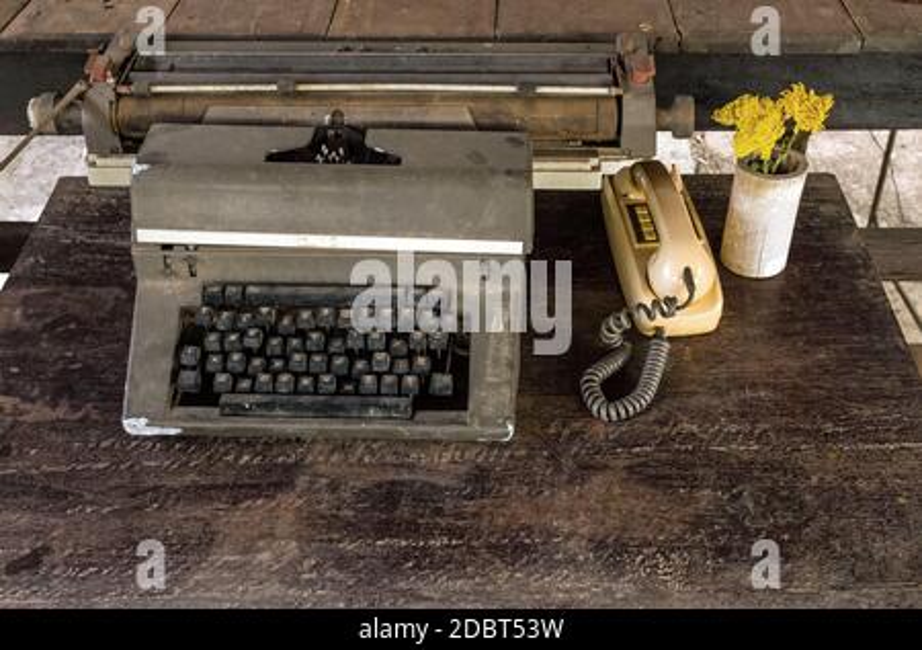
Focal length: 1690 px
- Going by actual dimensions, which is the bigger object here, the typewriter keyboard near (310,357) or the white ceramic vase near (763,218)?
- The typewriter keyboard.
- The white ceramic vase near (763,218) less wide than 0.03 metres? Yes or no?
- No.
